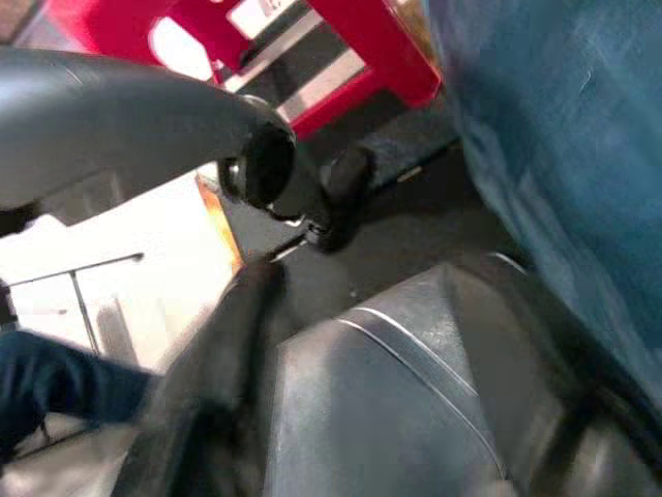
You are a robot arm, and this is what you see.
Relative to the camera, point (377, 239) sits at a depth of 77.4 cm.
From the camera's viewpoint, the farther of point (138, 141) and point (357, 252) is point (357, 252).
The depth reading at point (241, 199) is 42.3 cm.
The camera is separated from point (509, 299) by 7.8 cm.
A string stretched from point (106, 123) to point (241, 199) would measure 19.3 cm.
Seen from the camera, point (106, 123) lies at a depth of 23.5 cm.
